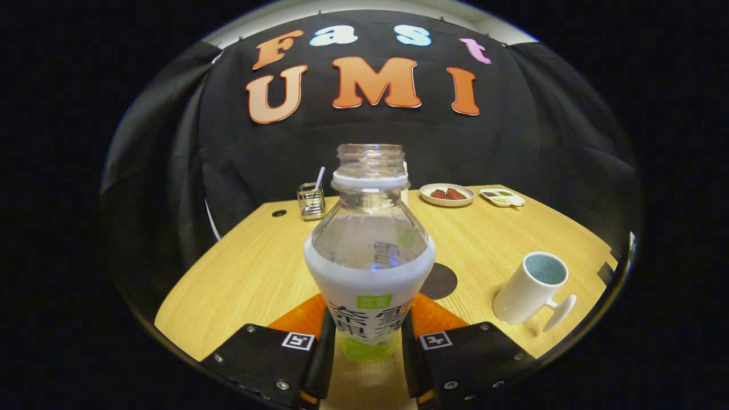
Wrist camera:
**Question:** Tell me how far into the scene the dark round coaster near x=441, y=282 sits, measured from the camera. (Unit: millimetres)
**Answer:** 259

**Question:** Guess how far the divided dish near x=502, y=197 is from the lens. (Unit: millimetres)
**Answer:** 556

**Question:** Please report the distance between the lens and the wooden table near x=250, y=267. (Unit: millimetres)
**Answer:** 310

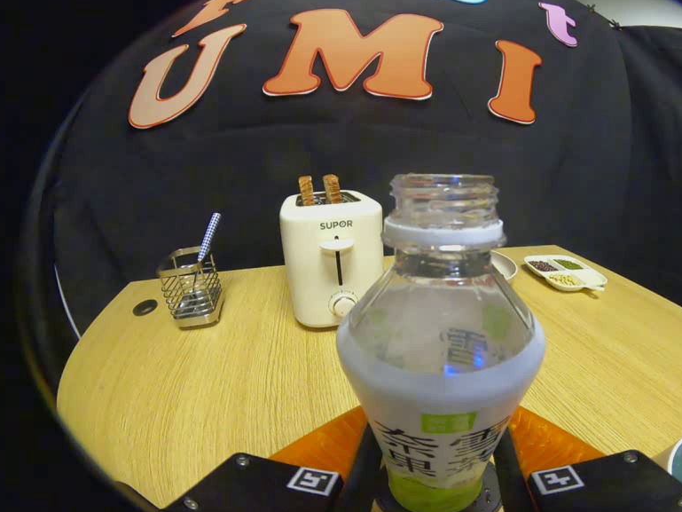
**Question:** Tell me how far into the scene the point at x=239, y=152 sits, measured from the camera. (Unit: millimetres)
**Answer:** 523

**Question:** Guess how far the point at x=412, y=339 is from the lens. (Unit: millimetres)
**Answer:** 64

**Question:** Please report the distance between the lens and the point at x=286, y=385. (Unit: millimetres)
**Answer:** 254

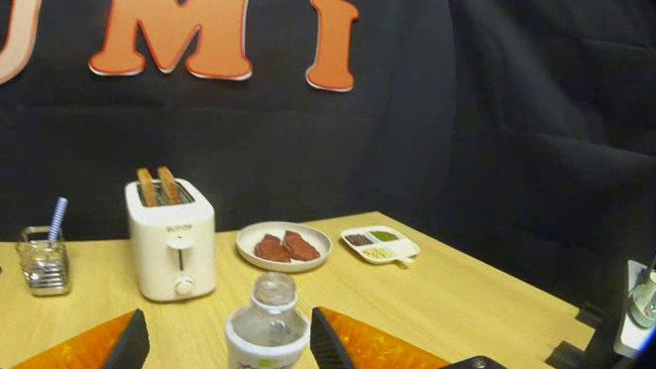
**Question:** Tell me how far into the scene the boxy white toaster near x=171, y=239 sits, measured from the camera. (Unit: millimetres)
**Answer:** 380

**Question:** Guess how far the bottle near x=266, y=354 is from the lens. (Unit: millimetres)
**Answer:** 169

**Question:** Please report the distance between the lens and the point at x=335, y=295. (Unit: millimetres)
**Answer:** 516

